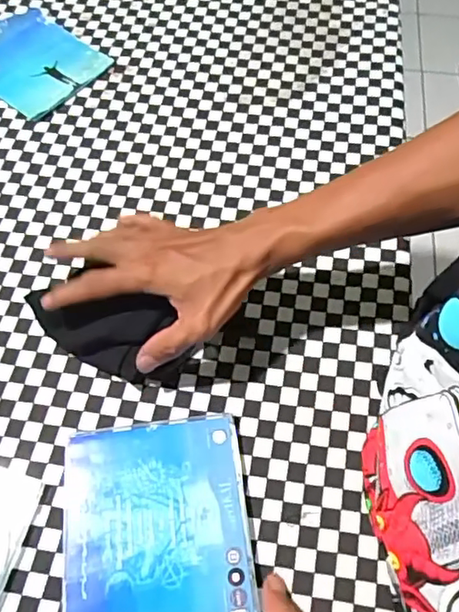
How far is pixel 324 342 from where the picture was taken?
465mm

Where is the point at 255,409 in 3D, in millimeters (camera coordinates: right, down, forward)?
(20, 78, 440)

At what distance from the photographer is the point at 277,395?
1.463ft

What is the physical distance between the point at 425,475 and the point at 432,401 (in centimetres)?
3.4

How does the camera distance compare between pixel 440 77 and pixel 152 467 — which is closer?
pixel 152 467

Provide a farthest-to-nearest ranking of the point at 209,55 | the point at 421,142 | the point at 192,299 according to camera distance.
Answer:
the point at 209,55 → the point at 192,299 → the point at 421,142

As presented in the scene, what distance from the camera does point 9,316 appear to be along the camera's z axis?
48.2 cm

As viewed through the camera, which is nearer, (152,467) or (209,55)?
(152,467)

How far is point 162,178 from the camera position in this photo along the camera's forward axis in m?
0.552

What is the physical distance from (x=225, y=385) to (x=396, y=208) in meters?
0.187

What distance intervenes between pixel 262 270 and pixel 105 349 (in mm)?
142

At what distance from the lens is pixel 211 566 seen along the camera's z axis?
1.254 ft

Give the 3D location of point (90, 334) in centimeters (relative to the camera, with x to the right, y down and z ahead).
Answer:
(-10.9, 2.2, 44.5)

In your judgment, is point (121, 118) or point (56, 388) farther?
point (121, 118)

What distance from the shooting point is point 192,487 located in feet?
1.326

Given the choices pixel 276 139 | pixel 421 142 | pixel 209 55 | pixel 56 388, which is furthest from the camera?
pixel 209 55

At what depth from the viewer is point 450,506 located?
0.873 ft

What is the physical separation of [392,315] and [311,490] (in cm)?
15.9

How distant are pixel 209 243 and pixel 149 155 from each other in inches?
7.83

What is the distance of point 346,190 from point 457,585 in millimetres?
237

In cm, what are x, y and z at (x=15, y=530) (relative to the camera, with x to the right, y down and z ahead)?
(-14.9, 15.5, 40.2)

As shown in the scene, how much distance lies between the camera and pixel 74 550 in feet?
1.277

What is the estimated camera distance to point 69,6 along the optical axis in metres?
0.683
